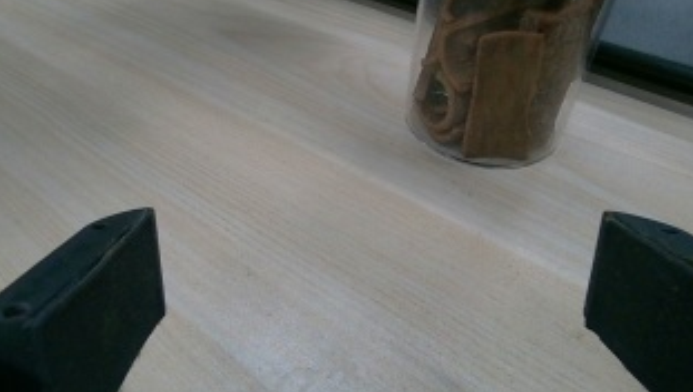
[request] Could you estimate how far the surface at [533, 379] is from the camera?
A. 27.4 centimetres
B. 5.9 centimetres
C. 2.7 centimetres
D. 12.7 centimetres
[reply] D
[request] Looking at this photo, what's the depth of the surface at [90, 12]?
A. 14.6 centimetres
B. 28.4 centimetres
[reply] B
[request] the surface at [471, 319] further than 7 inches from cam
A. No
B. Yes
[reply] A
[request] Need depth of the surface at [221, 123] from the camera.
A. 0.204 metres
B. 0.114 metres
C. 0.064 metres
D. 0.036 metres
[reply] A
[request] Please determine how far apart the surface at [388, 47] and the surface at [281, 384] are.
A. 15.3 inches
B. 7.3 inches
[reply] B
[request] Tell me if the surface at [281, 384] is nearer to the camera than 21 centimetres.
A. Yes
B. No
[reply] A
